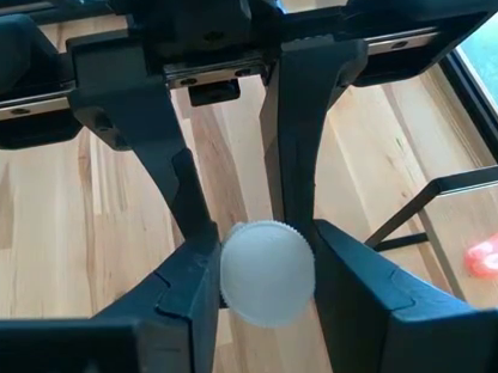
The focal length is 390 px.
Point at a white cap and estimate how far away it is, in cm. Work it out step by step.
Position in the image: (267, 260)
Opposite edges: (267, 221), (267, 326)
Size in the image = 326 - 221 = 105 px
Real size ≈ 2.7 cm
Distance from the camera = focal length × real size / size in the image = 390 × 2.7 / 105 = 10.0 cm
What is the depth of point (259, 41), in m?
0.139
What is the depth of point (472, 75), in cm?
52.7
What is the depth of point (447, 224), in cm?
29.3
